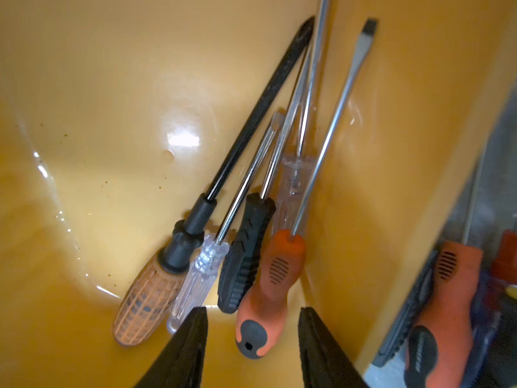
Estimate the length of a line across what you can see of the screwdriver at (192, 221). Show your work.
Real span: about 18.9 cm
Edge pixels: (123, 344), (307, 19)
Span in pixels = sqrt((307 - 123)^2 + (344 - 19)^2) = 373 px
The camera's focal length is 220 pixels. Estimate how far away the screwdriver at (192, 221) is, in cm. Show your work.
Depth = focal length * real span / span in pixels = 220 * 18.9 / 373 = 11.1 cm
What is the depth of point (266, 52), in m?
0.099
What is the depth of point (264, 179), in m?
0.117
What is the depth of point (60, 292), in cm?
13.1
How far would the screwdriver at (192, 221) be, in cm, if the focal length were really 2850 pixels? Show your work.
Depth = focal length * real span / span in pixels = 2850 * 18.9 / 373 = 144.4 cm
